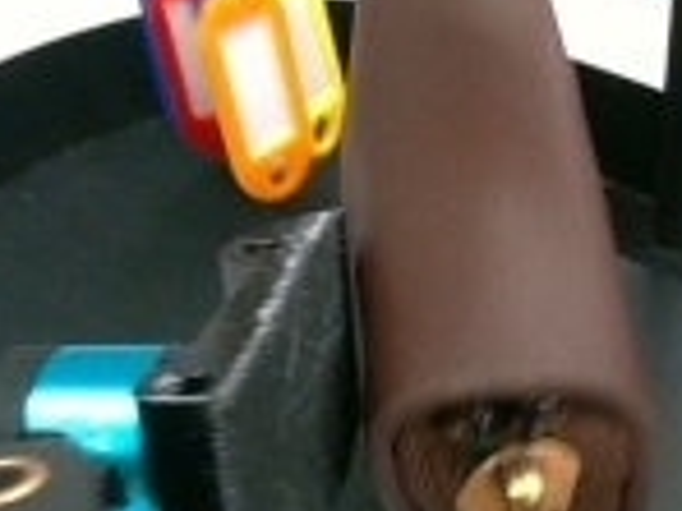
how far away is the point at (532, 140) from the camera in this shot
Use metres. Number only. 0.106
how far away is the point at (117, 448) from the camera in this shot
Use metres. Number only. 0.084
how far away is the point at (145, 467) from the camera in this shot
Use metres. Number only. 0.080
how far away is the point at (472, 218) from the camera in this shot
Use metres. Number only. 0.093
